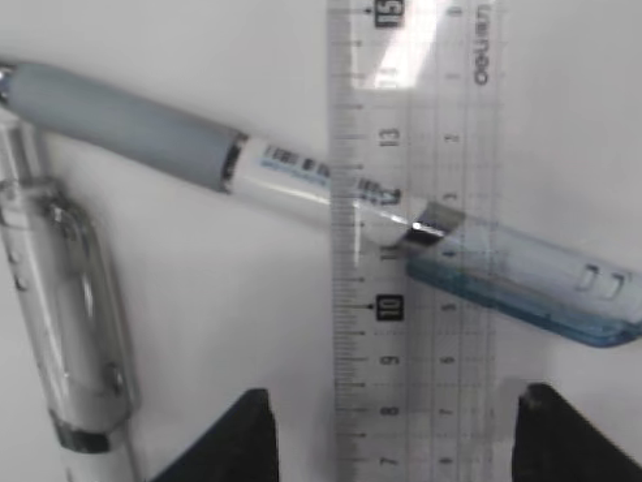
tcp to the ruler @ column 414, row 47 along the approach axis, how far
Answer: 1.7 cm.
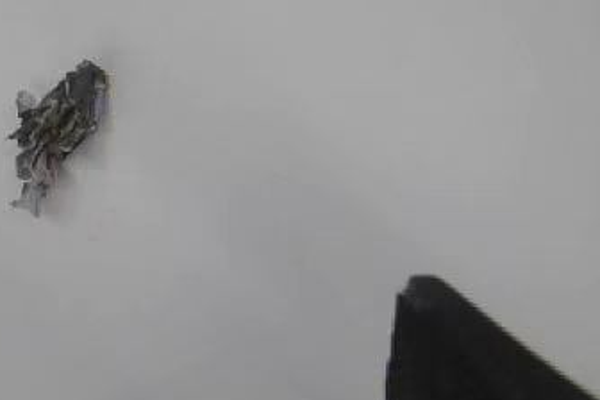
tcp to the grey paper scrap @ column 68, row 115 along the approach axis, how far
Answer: 17.3 cm.
